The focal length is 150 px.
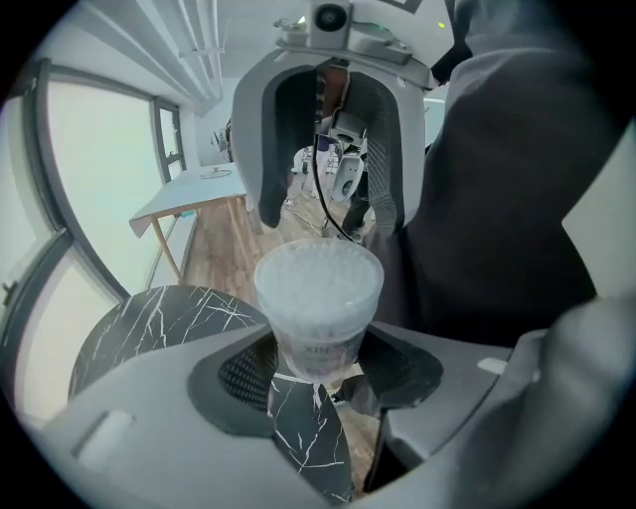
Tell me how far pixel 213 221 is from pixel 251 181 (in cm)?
237.4

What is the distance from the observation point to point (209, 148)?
229.8 centimetres

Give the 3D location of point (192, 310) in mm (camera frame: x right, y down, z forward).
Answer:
(-334, 162, 318)

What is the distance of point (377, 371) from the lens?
6.3cm

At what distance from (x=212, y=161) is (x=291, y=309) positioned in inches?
147.99

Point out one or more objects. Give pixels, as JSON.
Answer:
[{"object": "container", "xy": [316, 343]}]

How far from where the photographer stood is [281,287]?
2.29 inches

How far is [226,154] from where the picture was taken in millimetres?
2195

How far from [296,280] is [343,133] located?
144mm

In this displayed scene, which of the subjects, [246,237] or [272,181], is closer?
[272,181]

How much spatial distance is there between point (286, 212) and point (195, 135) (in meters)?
2.268

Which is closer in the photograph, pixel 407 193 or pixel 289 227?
pixel 407 193

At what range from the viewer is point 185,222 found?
164.3 cm

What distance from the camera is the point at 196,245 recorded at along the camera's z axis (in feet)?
4.918

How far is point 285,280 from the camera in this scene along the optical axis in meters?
0.061

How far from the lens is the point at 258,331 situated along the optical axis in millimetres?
72

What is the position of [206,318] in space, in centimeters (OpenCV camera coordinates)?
(-28.2, 17.4, 31.3)

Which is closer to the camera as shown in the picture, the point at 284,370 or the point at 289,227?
the point at 284,370
